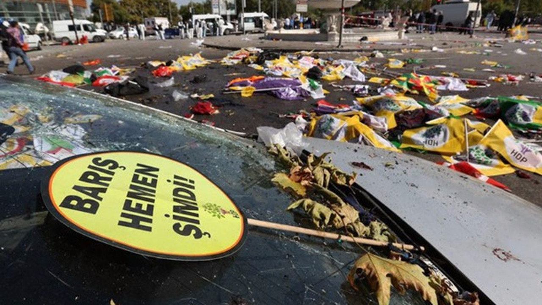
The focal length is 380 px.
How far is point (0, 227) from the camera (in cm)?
73.1
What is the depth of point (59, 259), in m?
0.72
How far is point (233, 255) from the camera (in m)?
0.76
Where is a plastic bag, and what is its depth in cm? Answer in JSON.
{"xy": [283, 137], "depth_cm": 107.8}
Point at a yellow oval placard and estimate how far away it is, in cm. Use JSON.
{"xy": [144, 205], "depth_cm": 77.0}
